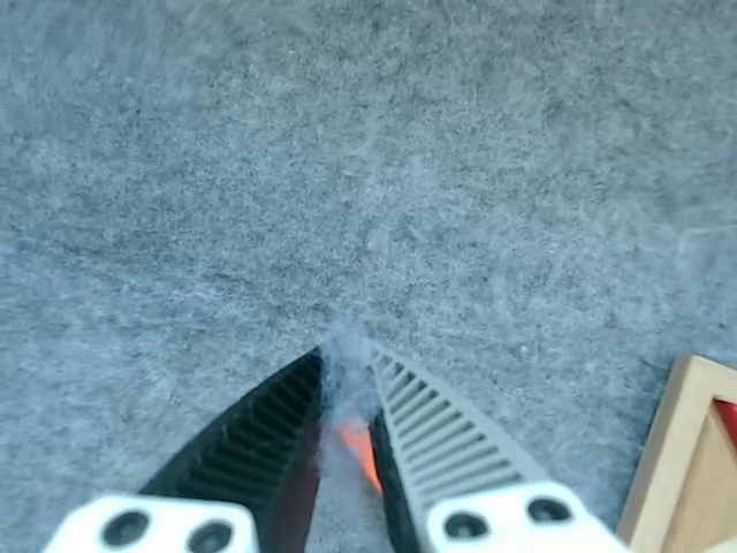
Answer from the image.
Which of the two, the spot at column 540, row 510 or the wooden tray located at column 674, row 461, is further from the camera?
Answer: The wooden tray located at column 674, row 461
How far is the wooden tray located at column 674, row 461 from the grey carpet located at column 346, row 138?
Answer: Around 13.9 centimetres
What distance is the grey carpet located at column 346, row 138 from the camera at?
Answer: Around 16.9 centimetres
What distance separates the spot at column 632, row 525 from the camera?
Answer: Around 15.3 centimetres
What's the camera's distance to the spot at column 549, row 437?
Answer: Around 16.1 centimetres
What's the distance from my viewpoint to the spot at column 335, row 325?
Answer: Around 16.3 centimetres
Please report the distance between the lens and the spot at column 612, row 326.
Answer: Around 16.4 centimetres
